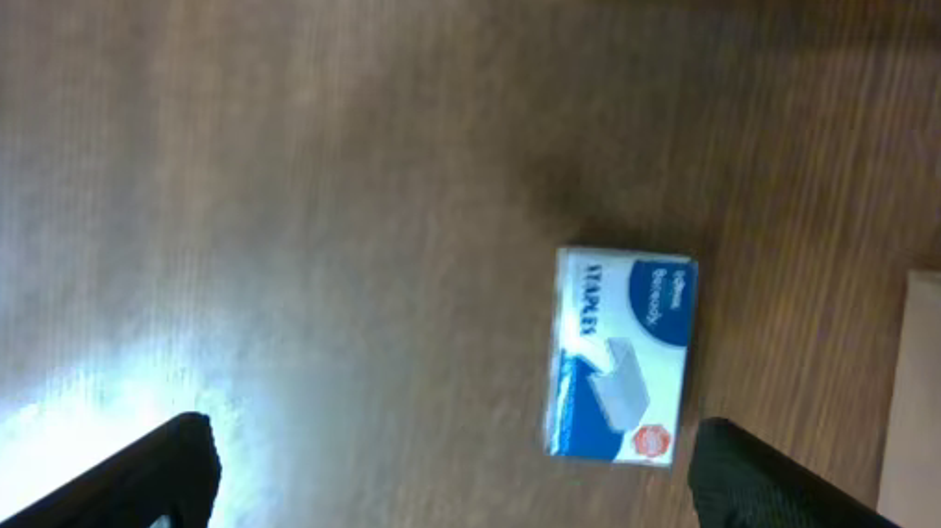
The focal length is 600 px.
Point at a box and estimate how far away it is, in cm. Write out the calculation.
Position in the image: (623, 289)
Endpoints: (611, 460), (629, 252)
Size in the image = √((629 - 611)² + (460 - 252)²) = 209 px
Physical size ≈ 5.2 cm
Distance from the camera = focal length · physical size / size in the image = 600 · 5.2 / 209 = 14.9 cm
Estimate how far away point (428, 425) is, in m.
0.166
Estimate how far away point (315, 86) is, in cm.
15.8
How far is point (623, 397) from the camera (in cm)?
14.6
